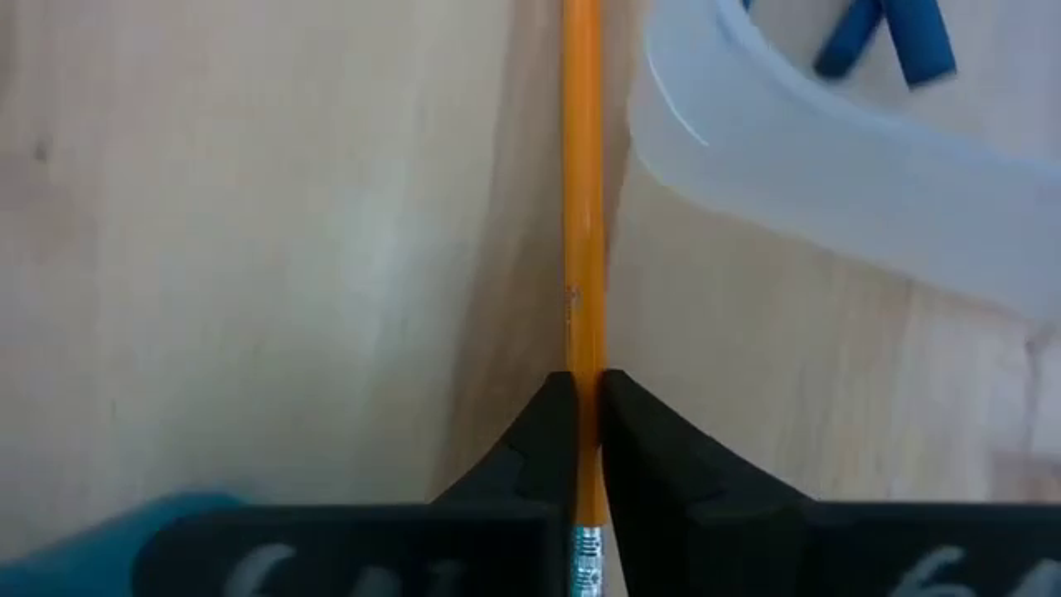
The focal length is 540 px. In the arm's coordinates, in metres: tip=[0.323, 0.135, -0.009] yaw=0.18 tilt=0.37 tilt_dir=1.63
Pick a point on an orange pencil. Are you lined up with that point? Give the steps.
Orange pencil: pixel (581, 184)
Going straight down, the gripper lands at: (585, 397)
Gap right in the image ≈ -0.002 m
Gap up in the image ≈ 0.042 m
Image right, in the arm's axes = (cos(yaw), sin(yaw)) = (cos(0.18), sin(0.18)) = (0.984, 0.179)
Image up, in the arm's axes = (-sin(yaw), cos(yaw)) = (-0.179, 0.984)
Move = gap right · image right + gap up · image up = -0.002 · (0.984, 0.179) + 0.042 · (-0.179, 0.984) = (-0.009, 0.041) m
New position = tip + move = (0.323, 0.135) + (-0.009, 0.041) = (0.314, 0.176) m
Length of the move = √((-0.009)² + 0.041²) = 0.042 m
Lined up (within 0.02 m)? 0.042 ≥ 0.02, so no
